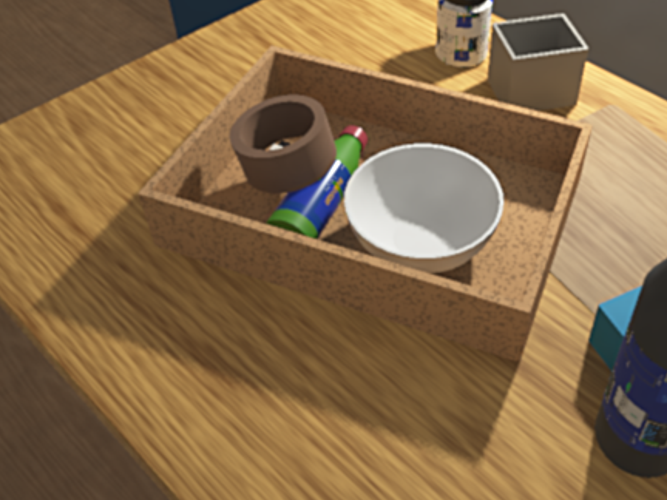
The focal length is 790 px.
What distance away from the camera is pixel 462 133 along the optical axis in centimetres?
87.4

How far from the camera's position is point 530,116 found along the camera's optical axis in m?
0.81

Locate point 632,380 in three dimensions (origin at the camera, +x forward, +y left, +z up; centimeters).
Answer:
(55.8, -21.5, -9.5)

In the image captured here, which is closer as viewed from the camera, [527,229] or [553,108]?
[527,229]

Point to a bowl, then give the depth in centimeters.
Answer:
(423, 207), 82.4 centimeters

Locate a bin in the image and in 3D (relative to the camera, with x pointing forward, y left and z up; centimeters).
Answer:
(536, 71), at (88.5, -23.5, 20.8)

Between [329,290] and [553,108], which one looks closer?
[329,290]

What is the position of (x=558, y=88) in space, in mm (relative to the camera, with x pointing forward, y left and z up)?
(911, -269, 194)

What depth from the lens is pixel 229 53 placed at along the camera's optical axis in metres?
1.04

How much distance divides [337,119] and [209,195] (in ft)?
0.59

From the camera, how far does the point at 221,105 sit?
2.781 feet

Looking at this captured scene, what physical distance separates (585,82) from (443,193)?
296 mm

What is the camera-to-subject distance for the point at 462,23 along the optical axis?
36.99 inches

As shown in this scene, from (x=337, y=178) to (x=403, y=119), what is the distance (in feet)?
0.46

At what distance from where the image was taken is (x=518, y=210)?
821 millimetres

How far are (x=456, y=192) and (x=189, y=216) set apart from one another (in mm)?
267

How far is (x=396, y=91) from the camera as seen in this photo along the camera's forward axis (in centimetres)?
87.2

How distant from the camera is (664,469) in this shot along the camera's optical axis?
0.62 metres

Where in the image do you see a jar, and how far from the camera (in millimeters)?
(463,19), 934 millimeters
